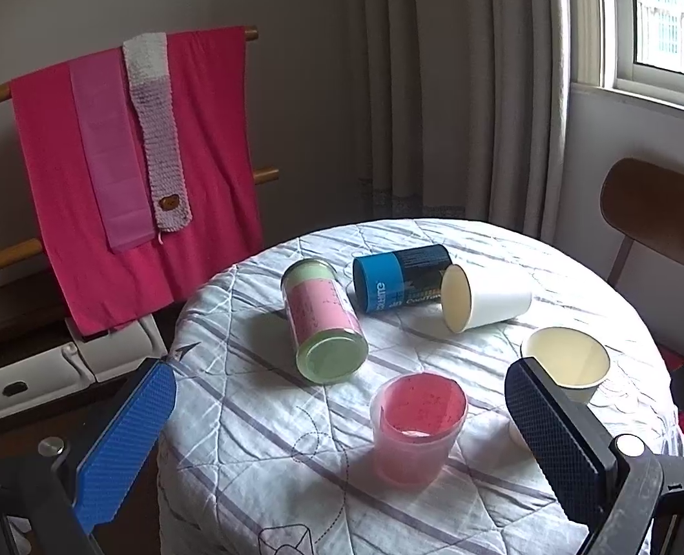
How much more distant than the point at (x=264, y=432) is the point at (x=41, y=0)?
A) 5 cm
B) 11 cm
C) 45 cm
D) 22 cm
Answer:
C) 45 cm
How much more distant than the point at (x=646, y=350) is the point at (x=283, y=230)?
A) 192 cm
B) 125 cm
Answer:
B) 125 cm
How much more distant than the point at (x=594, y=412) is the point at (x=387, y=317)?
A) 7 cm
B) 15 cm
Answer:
B) 15 cm
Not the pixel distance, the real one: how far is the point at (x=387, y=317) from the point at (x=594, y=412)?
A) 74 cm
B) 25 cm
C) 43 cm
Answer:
B) 25 cm
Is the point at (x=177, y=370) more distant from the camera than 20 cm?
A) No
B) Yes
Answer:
B) Yes
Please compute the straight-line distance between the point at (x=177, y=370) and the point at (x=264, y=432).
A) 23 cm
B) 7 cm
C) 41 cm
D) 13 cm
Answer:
D) 13 cm
